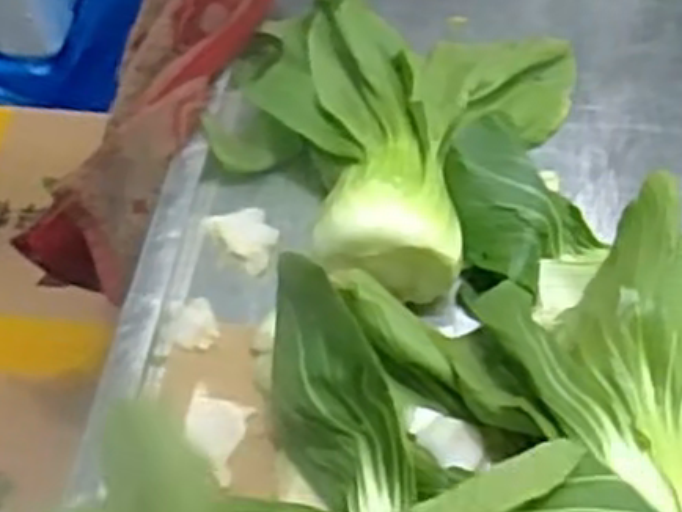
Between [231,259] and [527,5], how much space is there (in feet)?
0.86

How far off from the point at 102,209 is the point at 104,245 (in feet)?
0.07

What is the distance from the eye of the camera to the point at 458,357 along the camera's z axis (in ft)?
1.71

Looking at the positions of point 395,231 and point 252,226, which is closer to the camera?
point 395,231

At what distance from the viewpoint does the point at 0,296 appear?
0.90 metres

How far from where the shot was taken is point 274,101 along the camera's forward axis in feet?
2.03

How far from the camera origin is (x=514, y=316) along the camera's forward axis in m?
0.51

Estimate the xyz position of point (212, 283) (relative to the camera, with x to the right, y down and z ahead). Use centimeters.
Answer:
(-6.8, 1.4, 60.5)

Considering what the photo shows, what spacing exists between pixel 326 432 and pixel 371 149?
15.8cm

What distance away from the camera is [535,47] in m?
0.65

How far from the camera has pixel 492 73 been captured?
0.63 m

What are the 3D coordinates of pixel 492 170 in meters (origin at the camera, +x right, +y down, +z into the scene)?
(0.078, -0.044, 0.574)

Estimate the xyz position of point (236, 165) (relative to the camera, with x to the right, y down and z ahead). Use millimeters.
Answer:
(-58, -50, 622)

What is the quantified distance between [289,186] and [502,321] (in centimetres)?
17.2

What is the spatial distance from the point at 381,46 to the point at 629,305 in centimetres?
21.9

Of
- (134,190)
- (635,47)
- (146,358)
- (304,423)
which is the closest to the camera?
(304,423)

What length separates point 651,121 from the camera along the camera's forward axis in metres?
0.65

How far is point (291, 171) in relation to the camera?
63.6 cm

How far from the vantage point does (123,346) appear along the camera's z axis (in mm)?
562

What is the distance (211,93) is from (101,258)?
113 mm

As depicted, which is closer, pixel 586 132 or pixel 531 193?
pixel 531 193

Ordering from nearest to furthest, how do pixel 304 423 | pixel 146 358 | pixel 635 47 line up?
1. pixel 304 423
2. pixel 146 358
3. pixel 635 47

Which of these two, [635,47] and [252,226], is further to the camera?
[635,47]
